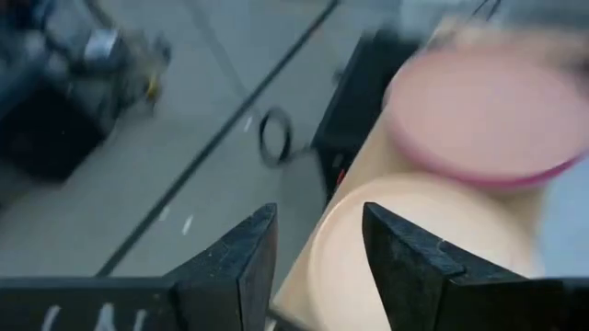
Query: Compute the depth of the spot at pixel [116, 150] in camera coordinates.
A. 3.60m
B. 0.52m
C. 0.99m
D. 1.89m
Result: D
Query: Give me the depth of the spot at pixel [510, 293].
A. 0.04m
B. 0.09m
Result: A
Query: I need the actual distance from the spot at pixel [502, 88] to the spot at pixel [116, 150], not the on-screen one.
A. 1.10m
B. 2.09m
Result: B
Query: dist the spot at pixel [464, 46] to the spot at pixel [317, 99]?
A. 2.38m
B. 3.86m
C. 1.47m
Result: C
